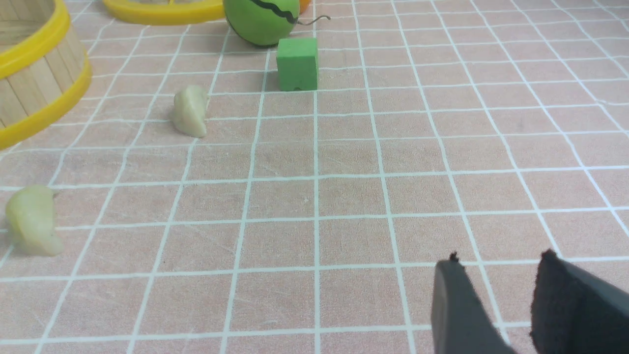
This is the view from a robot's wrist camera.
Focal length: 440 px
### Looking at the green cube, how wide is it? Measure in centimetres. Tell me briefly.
To fit around the green cube, the fingers should spread 3.6 centimeters.

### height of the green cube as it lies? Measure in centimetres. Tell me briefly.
In this pose, the height of the green cube is 3.5 centimeters.

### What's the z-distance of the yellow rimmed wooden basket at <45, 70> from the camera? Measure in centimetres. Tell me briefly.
In camera coordinates, the yellow rimmed wooden basket at <45, 70> has a depth of 36.6 centimeters.

